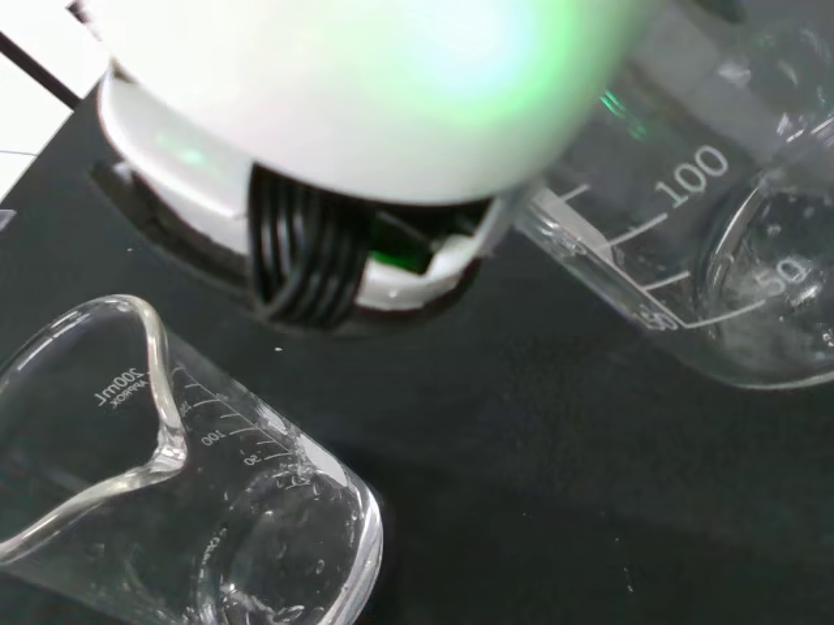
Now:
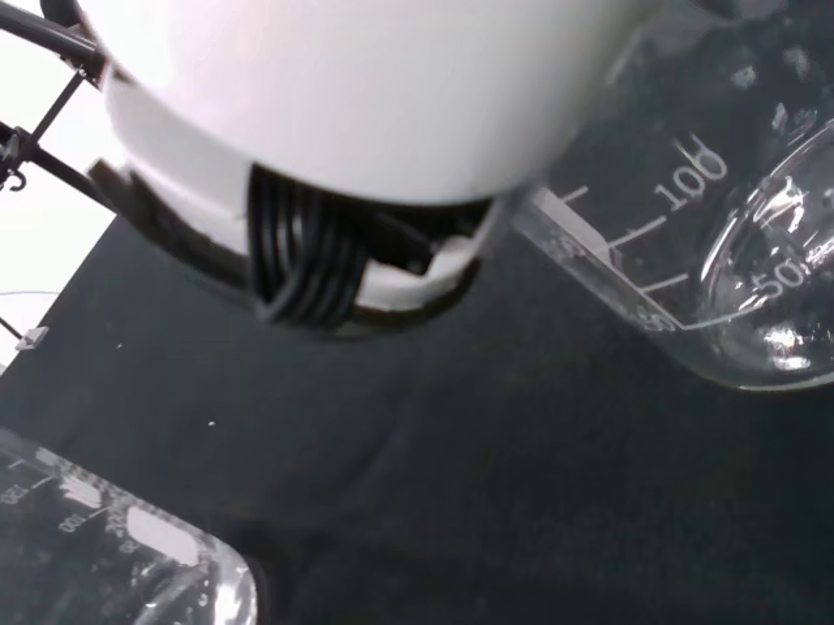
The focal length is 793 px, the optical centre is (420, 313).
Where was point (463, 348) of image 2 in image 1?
[563, 324]
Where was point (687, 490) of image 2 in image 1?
[794, 474]
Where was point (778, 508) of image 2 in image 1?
out of view
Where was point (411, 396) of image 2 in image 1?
[512, 359]
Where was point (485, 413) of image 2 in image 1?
[594, 386]
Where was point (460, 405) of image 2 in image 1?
[567, 375]
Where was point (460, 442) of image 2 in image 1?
[572, 407]
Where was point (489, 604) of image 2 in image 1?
[619, 543]
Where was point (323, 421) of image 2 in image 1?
[416, 367]
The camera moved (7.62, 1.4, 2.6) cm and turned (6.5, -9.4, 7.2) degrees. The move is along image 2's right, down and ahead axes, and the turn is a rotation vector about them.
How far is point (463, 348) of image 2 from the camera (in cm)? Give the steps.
In image 1: (563, 324)
Lens distortion: small
Without the rotation = (563, 324) rotated by (-6.5, 9.4, -7.2) degrees = (710, 389)
Parallax in x = 710 - 463 = 247 px
Pixels from centre = 710 - 420 = 290 px
Depth = (focal length * move right - pixels from centre * move ahead) / parallax = (793 * 7.62 - 290 * 2.6) / 247 = (6042.66 - 754) / 247 = 5288.66 / 247 = 21.4 cm
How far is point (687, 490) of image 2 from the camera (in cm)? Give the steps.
In image 1: (794, 474)
Lens distortion: small
Without the rotation = (794, 474) rotated by (-6.5, 9.4, -7.2) degrees = (1009, 528)
Parallax in x = 1009 - 687 = 322 px
Pixels from centre = 1009 - 420 = 589 px
Depth = (focal length * move right - pixels from centre * move ahead) / parallax = (793 * 7.62 - 589 * 2.6) / 322 = (6042.66 - 1531.4) / 322 = 4511.26 / 322 = 14.0 cm
